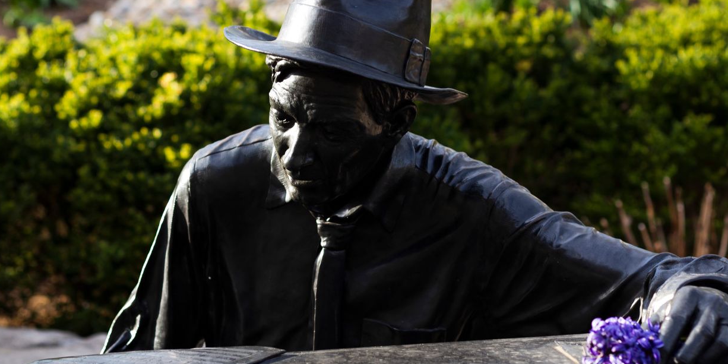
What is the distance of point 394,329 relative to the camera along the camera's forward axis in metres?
2.62

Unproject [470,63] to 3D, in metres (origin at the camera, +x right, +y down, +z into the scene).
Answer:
(0.60, -0.67, 5.87)

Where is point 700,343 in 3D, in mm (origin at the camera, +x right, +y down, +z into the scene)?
(649, 311, 2016)

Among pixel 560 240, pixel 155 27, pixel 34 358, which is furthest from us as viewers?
pixel 155 27

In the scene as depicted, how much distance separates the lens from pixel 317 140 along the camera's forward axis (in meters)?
2.37

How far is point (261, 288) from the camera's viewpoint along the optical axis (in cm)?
273

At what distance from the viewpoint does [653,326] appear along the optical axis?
208cm

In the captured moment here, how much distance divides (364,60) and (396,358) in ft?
2.14

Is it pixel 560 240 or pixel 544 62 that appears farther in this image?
pixel 544 62

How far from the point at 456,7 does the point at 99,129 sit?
16.7 ft

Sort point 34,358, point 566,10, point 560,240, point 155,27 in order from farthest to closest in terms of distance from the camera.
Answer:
point 566,10 → point 155,27 → point 34,358 → point 560,240

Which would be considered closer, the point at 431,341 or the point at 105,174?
the point at 431,341

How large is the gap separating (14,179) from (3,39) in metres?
1.66

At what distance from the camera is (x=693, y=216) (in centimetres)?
602

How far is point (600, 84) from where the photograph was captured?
6144 mm

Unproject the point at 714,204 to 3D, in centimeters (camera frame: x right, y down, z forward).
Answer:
(200, 13, 598)

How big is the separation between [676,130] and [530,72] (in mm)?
887

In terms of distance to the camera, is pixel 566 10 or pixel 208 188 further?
pixel 566 10

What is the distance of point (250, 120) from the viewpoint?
16.8 feet

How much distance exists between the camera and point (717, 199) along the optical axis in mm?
6009

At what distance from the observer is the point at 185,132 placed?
5.00 meters

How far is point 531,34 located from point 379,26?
3816 mm

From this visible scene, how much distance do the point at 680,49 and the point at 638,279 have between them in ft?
13.1
